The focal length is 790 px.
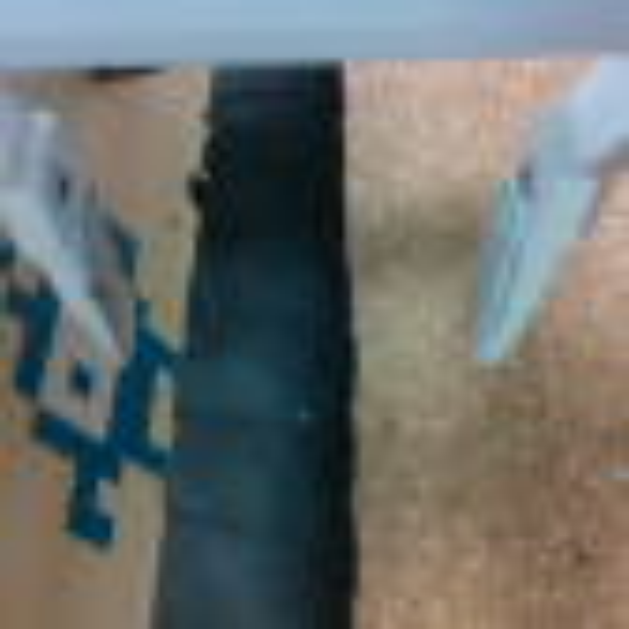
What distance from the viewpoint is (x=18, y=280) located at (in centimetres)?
18.2

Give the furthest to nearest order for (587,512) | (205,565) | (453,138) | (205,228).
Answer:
(453,138) → (587,512) → (205,228) → (205,565)

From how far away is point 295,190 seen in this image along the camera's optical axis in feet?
0.471

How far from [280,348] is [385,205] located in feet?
0.680

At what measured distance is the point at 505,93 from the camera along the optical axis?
33.4cm

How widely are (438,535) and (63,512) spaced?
0.392 feet

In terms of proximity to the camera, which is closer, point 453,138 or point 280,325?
point 280,325

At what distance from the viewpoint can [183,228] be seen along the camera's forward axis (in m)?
0.255

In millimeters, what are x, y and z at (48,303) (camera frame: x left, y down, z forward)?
(65, -3, 189)

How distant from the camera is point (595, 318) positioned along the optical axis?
0.266 meters

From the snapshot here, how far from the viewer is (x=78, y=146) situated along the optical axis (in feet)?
0.708

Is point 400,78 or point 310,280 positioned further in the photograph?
point 400,78

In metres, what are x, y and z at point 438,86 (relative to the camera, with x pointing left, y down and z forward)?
(-0.052, -0.102, 0.352)

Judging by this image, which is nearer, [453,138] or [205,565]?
[205,565]

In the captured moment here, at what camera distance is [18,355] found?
17.7cm

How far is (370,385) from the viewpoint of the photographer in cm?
28.2

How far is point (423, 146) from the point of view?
335 mm

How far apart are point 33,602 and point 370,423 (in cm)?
13.5

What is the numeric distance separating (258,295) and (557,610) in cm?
15.0

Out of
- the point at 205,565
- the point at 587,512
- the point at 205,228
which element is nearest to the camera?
the point at 205,565

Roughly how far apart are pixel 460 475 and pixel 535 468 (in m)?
0.023

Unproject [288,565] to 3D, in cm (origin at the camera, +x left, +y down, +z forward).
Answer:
(0.5, 3.5, 10.9)
